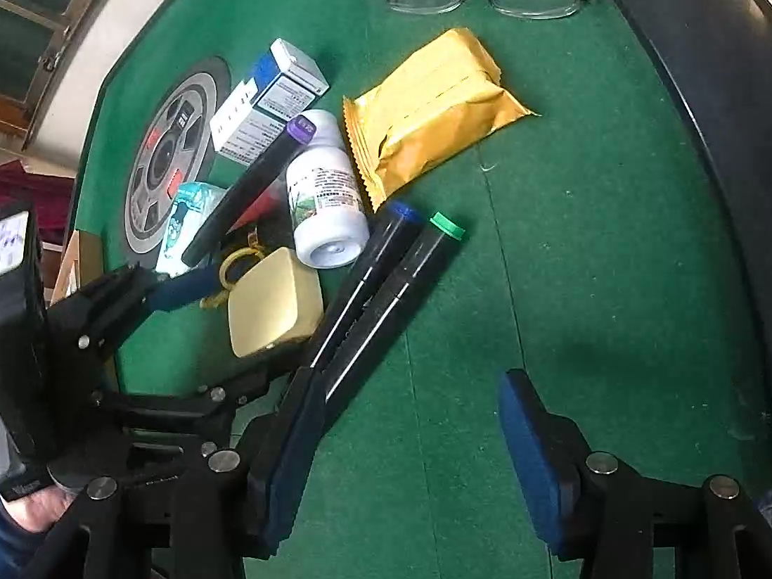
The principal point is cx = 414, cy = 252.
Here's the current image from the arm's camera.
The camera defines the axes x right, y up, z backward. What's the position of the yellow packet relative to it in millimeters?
(15, 68, -166)

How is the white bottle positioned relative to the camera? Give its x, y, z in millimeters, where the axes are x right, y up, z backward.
(-33, 16, -183)

